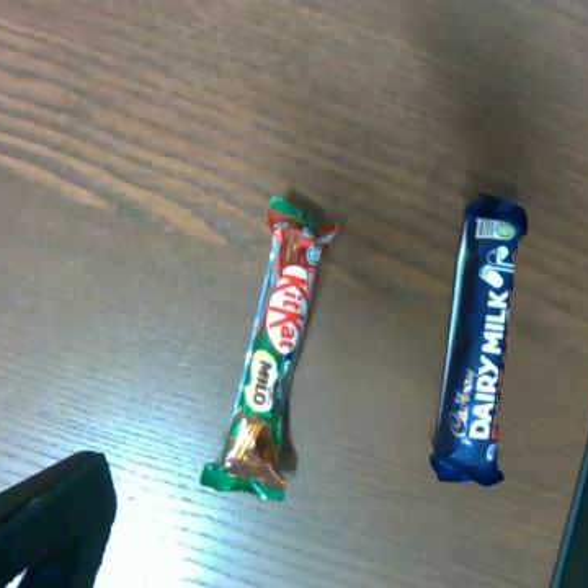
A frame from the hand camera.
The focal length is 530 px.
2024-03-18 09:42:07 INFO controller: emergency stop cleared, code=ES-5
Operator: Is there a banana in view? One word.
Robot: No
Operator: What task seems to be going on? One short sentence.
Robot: A gripper seems to be getting ready to pick up a chocolate bar from a wooden surface.
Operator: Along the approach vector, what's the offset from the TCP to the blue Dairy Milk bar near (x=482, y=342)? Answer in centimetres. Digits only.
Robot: 15.2
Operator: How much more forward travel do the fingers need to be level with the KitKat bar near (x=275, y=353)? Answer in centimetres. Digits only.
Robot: 13.4
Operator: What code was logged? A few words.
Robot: Code ES-5
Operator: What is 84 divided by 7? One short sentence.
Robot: 84 divided by 7 is 12.
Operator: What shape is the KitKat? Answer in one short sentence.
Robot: It is a long, narrow bar.
